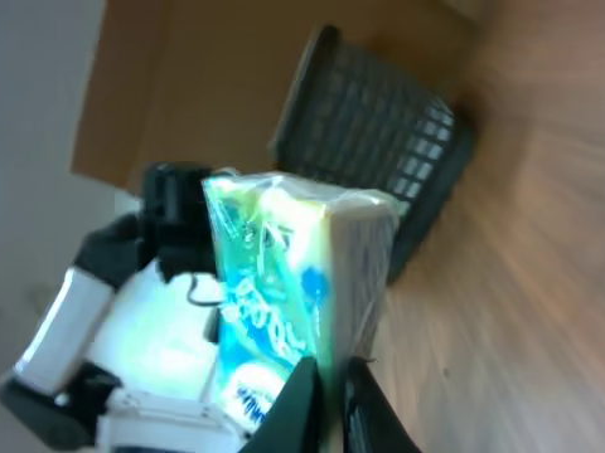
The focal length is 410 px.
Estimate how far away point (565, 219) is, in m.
0.369
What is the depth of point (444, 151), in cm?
61.7
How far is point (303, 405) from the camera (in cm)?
6.9
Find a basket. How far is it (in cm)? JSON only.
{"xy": [373, 113], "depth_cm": 58.4}
